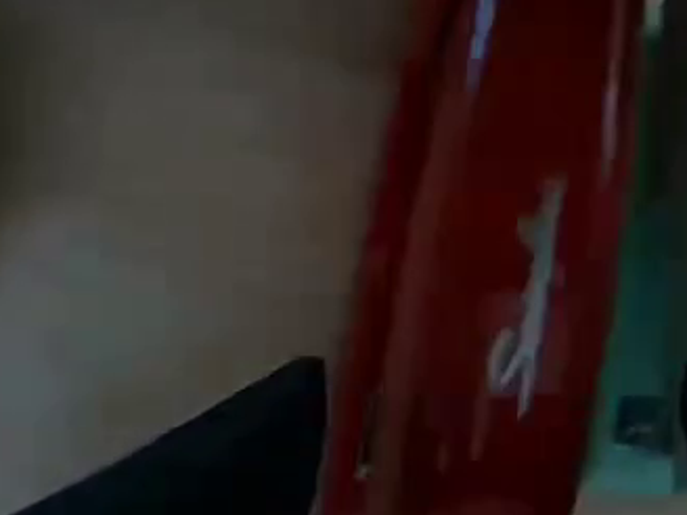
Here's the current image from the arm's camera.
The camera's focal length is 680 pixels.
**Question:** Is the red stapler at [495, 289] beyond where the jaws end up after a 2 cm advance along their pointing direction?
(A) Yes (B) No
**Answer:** B

